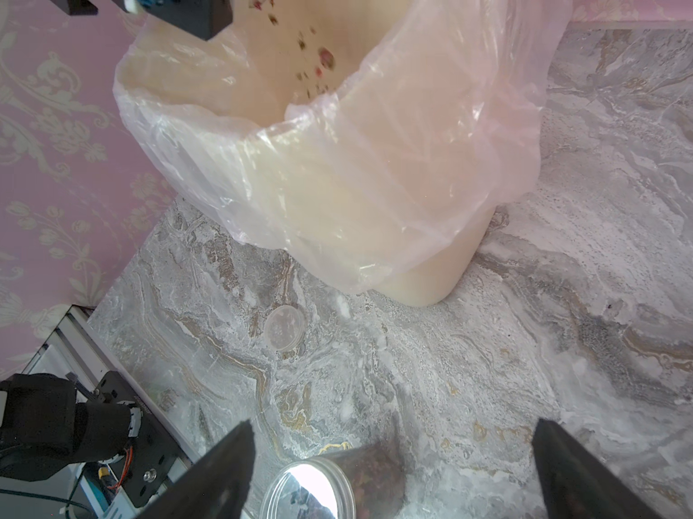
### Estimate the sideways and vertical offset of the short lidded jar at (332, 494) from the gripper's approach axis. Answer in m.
0.039 to the left and 0.122 down

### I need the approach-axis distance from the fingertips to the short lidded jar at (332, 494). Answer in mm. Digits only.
51

